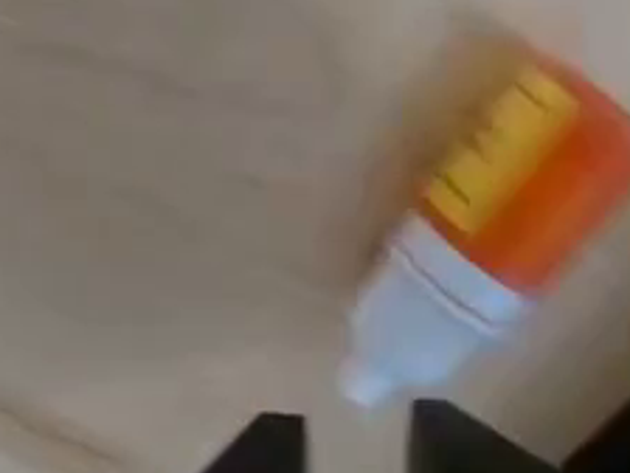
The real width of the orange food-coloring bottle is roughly 2 cm.
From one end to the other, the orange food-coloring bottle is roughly 5 cm.
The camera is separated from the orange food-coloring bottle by 11 cm.
